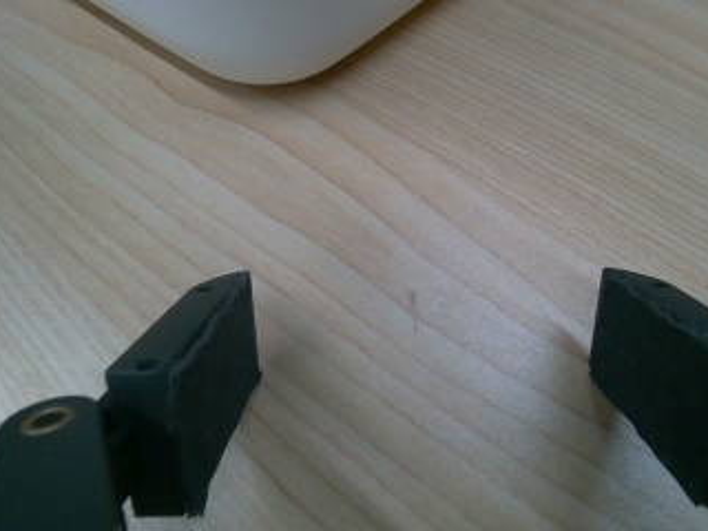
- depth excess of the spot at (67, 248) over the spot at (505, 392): 23mm
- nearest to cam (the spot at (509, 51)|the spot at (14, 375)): the spot at (14, 375)
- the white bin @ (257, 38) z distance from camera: 131mm
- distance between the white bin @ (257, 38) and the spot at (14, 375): 100mm
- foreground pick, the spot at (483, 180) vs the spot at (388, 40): the spot at (483, 180)
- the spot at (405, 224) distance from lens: 122mm
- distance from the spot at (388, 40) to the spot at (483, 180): 63mm
